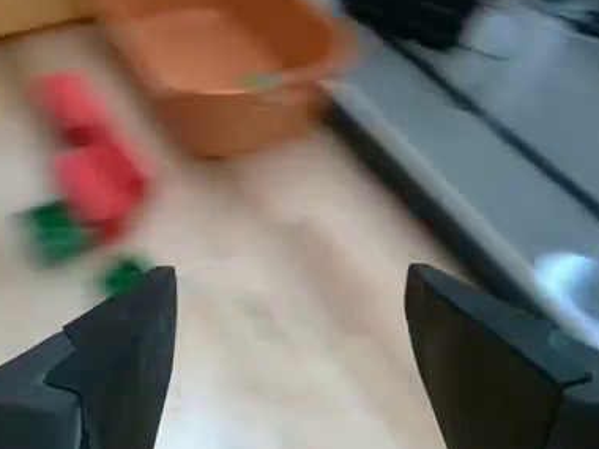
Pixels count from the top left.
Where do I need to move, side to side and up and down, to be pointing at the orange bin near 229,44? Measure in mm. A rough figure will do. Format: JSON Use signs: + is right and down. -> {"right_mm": -23, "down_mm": -26}
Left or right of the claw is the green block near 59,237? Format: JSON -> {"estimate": "left"}
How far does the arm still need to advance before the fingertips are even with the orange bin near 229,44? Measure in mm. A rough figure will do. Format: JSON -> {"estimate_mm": 399}
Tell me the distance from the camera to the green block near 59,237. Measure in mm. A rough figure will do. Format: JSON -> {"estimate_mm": 311}
